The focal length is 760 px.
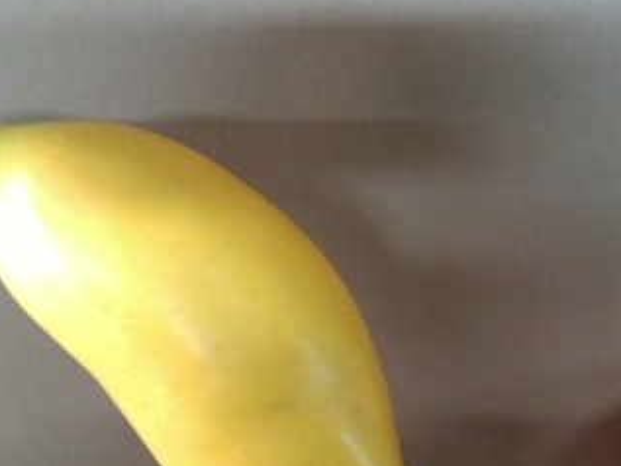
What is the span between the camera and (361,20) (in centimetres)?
14.7

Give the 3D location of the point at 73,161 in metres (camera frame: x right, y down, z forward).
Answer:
(-0.035, -0.011, 0.117)

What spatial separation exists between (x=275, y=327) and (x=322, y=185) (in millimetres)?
55

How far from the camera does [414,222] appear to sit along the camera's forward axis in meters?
0.158

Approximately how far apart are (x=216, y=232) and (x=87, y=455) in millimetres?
99

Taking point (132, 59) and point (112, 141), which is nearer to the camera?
point (112, 141)

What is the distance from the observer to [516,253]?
15.7cm

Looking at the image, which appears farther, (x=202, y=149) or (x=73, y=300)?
(x=202, y=149)

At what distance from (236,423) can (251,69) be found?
0.074 metres

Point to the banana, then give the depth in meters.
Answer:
[218, 359], 0.108 meters

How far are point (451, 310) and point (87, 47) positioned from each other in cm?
9.2

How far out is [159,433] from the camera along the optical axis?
113 mm

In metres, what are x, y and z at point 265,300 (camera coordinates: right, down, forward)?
(-0.006, 0.010, 0.110)

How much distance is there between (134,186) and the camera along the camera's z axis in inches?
4.51

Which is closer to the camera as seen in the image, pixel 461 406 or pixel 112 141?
pixel 112 141

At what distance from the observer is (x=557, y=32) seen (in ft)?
0.469

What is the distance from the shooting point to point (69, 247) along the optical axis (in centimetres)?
11.0

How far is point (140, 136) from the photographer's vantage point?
4.92 inches
